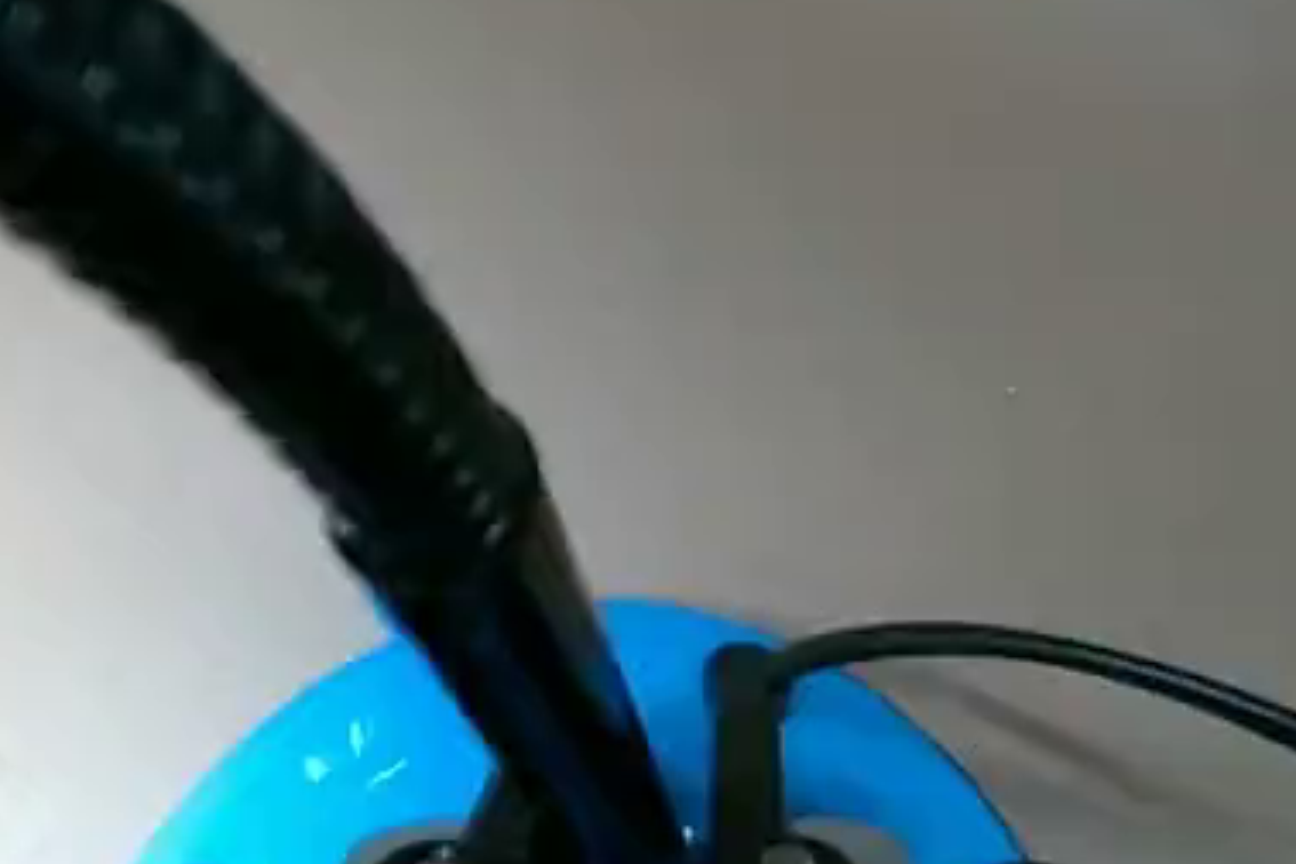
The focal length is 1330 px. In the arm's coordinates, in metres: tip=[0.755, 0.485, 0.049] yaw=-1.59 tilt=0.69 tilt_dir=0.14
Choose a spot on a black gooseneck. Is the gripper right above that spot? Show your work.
Black gooseneck: pixel (145, 193)
Where the gripper would land: (662, 748)
Offset right in the picture ≈ 0.002 m
Offset up in the picture ≈ -0.007 m, ignoring height (the point only appears above the landing spot because of the viewpoint)
Picture right, in the arm's axes = (cos(yaw), sin(yaw)) = (cos(-1.59), sin(-1.59)) = (-0.019, -1.000)
Picture up, in the arm's axes = (-sin(yaw), cos(yaw)) = (1.000, -0.019)
Move = offset right × picture right + offset up × picture up = 0.002 × (-0.019, -1.000) + (-0.007) × (1.000, -0.019) = (-0.007, -0.002) m
Goal = tip + move = (0.755, 0.485) + (-0.007, -0.002) = (0.748, 0.483) m
Distance to move = √((-0.007)² + (-0.002)²) = 0.007 m
Lined up (within 0.02 m)? 0.007 < 0.02, so yes
